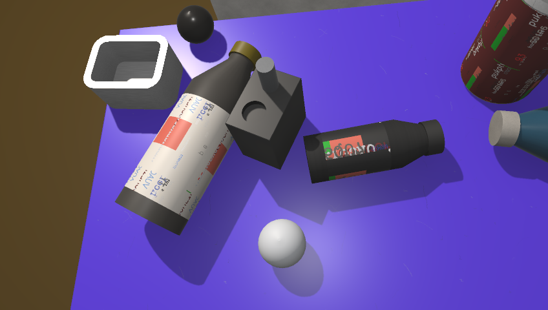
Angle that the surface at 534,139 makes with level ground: 53 degrees
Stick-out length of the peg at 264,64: 2.9 cm
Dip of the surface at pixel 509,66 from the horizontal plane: 90 degrees
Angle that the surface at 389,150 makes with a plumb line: 59 degrees
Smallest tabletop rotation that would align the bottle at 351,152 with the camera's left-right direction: 8 degrees
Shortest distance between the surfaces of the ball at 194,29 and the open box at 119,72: 1.9 cm
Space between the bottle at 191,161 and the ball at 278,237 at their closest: 6.2 cm
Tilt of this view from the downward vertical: 22 degrees
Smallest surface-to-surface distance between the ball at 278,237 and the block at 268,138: 5.2 cm
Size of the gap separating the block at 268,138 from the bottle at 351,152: 1.2 cm
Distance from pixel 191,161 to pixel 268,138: 7.0 cm
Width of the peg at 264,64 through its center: 1.4 cm
